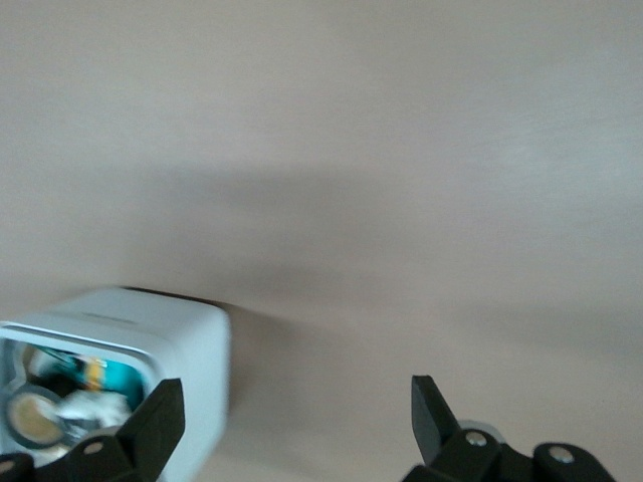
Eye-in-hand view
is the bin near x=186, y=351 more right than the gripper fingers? No
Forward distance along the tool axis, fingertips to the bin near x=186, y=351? 4.9 in
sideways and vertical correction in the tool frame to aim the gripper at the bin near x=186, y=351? Left: 3.6 in, down: 1.5 in
